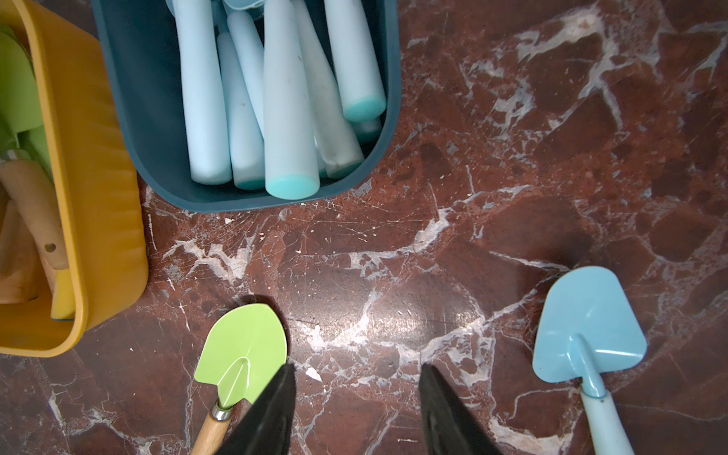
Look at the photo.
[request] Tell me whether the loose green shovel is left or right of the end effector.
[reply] left
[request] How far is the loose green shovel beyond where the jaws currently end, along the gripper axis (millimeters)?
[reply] 102
